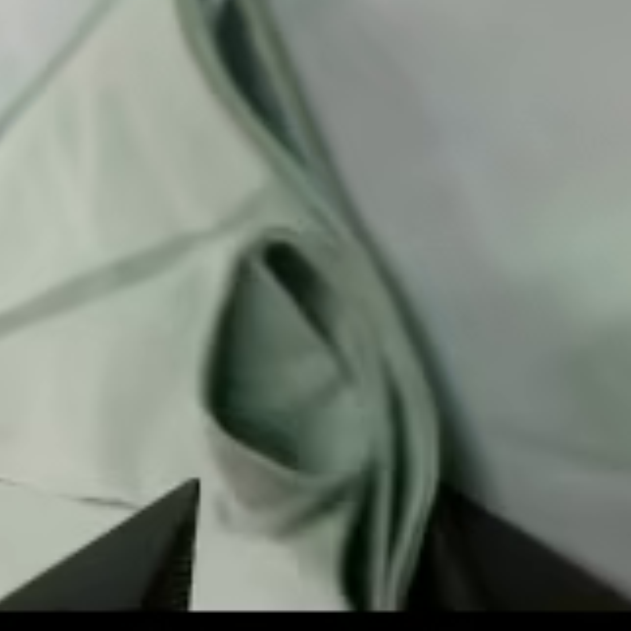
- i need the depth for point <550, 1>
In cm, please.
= 12.6
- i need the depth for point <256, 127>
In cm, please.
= 17.0
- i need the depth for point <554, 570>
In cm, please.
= 14.5
